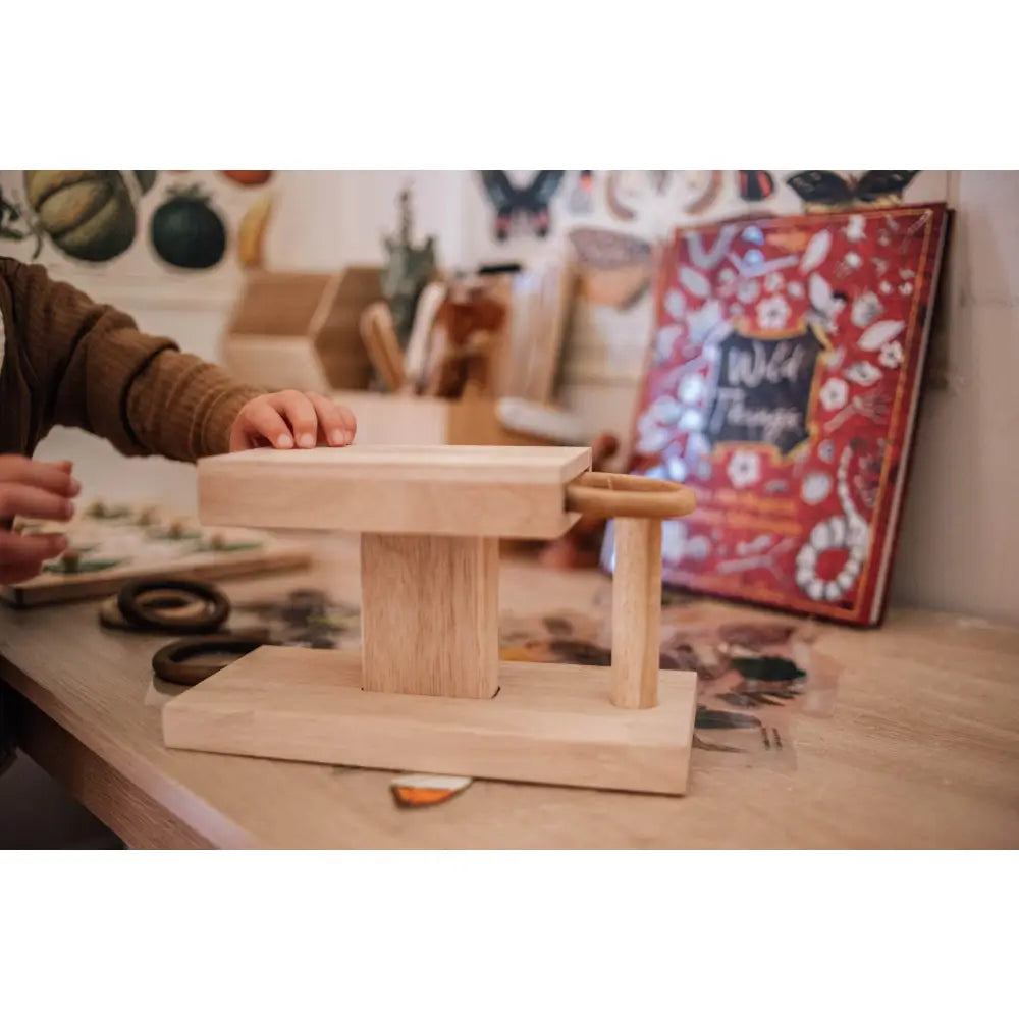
Input: Are the camera and the red book cover separated by more than 510 mm?
Output: Yes
Input: Looking at this photo, would you say the flat wooden top plank at pixel (418, 464) is nearer to the camera than the wooden container at pixel (302, 329)?
Output: Yes
Input: What depth does the camera see the wooden balance toy at (millimeters)? Roughly is fine.
Output: 789 mm
Input: The spot at (1005, 728) is how far from the camera (millimeters)? Roughly is fine.
Output: 837 mm
Input: Would the spot at (785, 332) be farther from the viewpoint than the spot at (525, 691)?
Output: Yes
